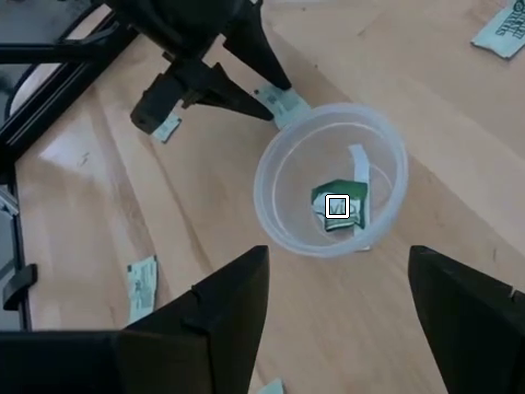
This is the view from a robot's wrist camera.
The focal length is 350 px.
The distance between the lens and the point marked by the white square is 27 cm.
